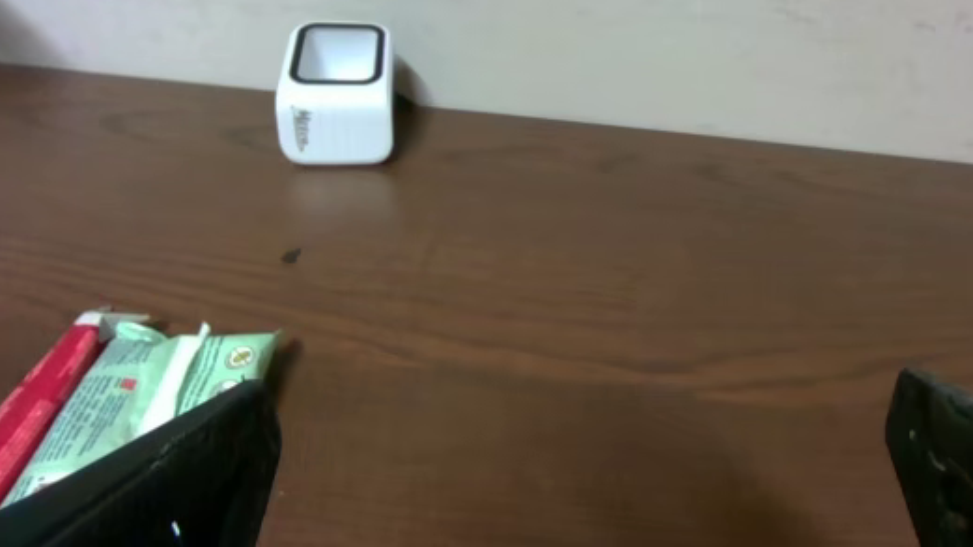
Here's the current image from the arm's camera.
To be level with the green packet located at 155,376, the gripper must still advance 139 mm.
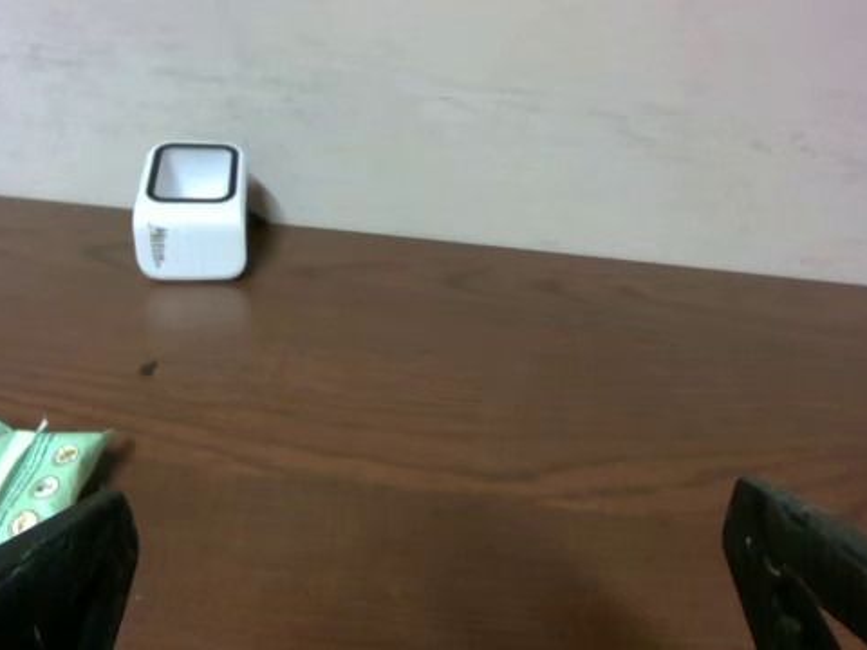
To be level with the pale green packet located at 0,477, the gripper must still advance 141 mm.
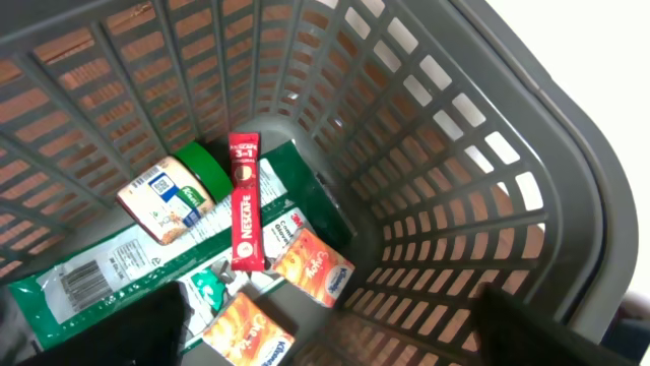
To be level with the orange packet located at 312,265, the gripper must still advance 200 mm.
